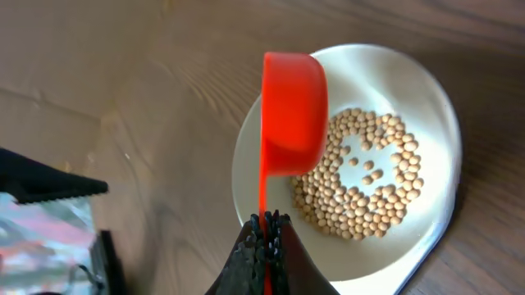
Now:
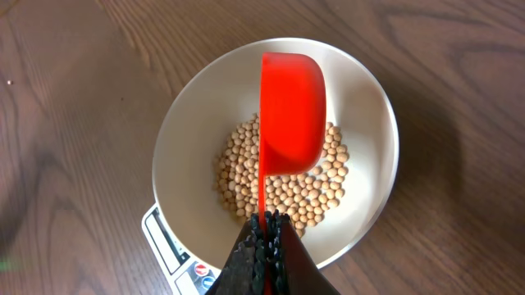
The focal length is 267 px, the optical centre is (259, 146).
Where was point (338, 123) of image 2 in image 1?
[396, 113]
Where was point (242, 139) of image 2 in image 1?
hidden
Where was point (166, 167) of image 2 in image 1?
[245, 195]
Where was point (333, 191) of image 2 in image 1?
[410, 182]
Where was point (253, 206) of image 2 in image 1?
[331, 214]
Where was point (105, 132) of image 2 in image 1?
[197, 176]
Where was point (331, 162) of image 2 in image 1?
[400, 154]
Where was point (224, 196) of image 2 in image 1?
[303, 210]
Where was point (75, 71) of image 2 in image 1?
[166, 133]
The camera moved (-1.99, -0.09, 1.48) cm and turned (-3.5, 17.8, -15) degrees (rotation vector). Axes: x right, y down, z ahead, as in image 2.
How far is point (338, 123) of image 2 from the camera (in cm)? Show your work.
Same point in image 1: (396, 113)
Lens distortion: small
With the camera's turn undone = (396, 113) rotated by (3.5, -17.8, 15) degrees = (310, 124)
Disparity in x = 310 - 338 = -28 px
Pixels from centre = 310 - 259 = 51 px
Depth = (focal length * move right - pixels from centre * move ahead) / disparity = (267 * (-1.99) - 51 * 1.48) / (-28) = (-531.33 - 75.48) / (-28) = -606.81 / (-28) = 21.7 cm
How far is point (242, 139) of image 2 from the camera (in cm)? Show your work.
Same point in image 1: hidden, so can't triangulate
Depth ~ 24.6 cm
